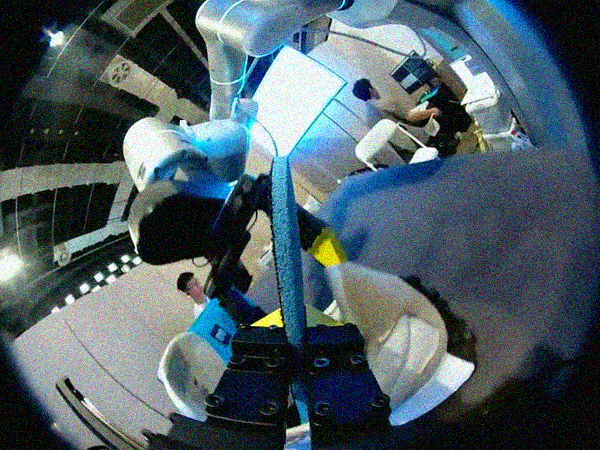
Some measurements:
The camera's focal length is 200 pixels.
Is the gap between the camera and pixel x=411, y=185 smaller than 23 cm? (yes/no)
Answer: No.
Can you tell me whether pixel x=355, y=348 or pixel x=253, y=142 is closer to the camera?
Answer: Pixel x=355, y=348.
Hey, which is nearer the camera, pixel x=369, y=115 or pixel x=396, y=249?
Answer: Pixel x=396, y=249.
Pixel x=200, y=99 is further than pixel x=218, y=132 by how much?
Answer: 324.6 cm.
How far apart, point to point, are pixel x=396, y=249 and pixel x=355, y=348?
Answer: 22.0 cm.
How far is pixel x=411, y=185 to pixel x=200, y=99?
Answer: 504.1 cm.
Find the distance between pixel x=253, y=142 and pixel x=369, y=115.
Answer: 133.4 cm.
